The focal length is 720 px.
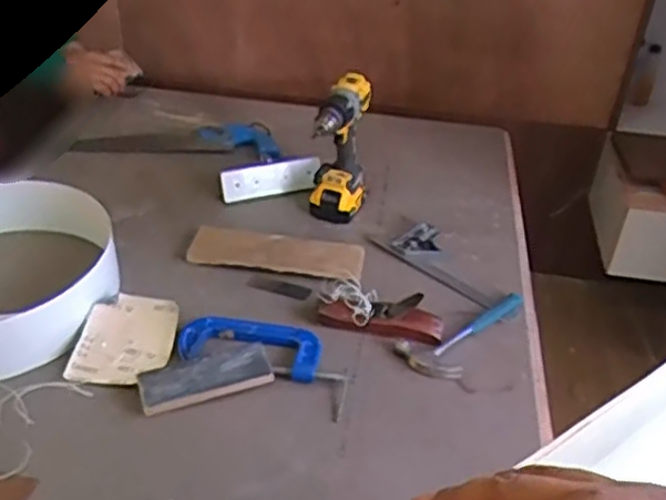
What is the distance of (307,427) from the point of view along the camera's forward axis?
0.922m

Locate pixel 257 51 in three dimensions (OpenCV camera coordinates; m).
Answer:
(-0.204, -0.538, 1.949)

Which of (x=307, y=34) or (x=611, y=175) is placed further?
(x=307, y=34)

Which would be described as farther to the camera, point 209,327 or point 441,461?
point 209,327

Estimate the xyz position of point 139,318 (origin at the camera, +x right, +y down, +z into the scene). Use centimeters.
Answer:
(-28.6, 10.2, 106.0)

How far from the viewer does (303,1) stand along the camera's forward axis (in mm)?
1897

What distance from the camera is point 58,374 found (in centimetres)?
99.0

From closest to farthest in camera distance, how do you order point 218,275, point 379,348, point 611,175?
point 379,348
point 218,275
point 611,175

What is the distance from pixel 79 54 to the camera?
160.9 centimetres

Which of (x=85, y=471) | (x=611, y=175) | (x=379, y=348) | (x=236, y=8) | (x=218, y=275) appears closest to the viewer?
(x=85, y=471)

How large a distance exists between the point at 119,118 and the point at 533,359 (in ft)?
3.386

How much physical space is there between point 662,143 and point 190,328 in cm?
116.2

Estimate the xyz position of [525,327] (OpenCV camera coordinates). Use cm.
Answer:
(29.1, 11.7, 108.0)

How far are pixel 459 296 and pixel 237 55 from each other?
1.124 metres

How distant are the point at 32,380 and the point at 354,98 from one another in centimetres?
66.7

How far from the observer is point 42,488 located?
2.761 ft

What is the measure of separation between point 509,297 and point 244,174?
0.553m

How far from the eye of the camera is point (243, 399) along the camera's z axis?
93.2 cm

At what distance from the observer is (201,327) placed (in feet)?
3.485

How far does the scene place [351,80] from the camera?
1.250m

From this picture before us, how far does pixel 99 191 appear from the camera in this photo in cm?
132.9

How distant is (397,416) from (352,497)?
0.478ft

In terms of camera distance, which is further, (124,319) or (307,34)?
(307,34)
